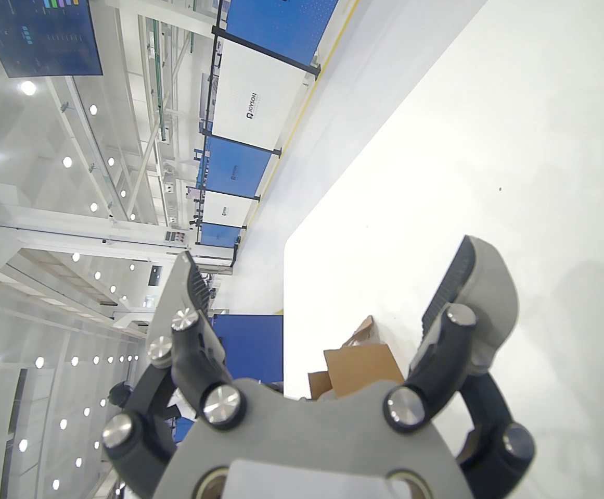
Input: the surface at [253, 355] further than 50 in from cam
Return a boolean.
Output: True
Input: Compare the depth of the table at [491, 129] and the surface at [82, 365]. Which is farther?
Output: surface at [82, 365]
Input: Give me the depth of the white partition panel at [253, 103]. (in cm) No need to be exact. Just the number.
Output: 327
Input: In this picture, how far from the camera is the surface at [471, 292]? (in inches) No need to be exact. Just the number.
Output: 3
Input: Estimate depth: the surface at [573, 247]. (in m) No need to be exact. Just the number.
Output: 0.21
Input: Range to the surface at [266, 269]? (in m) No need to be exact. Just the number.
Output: 4.17
